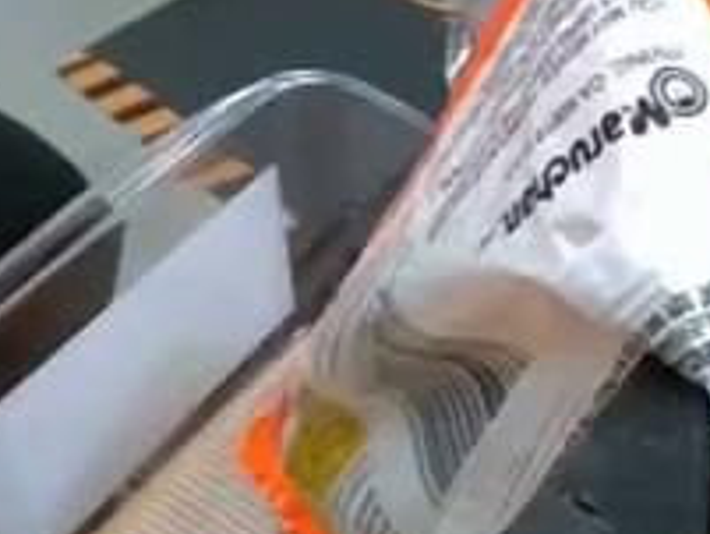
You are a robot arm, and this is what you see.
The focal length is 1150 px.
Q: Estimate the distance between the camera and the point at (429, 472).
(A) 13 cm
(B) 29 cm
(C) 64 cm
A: (A) 13 cm
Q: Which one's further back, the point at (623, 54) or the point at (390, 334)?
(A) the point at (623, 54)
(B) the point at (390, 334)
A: (B) the point at (390, 334)
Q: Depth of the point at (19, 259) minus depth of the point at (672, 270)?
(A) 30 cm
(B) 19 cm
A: (B) 19 cm
